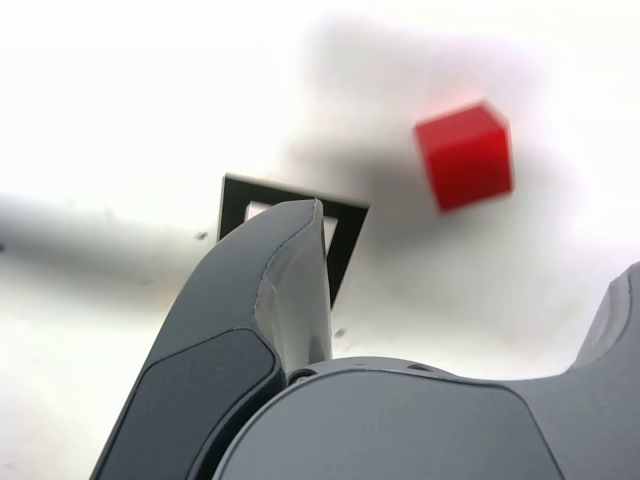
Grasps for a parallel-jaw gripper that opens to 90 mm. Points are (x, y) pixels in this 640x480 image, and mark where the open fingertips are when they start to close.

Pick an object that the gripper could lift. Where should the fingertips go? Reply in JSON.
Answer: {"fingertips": [[402, 167], [516, 132]]}

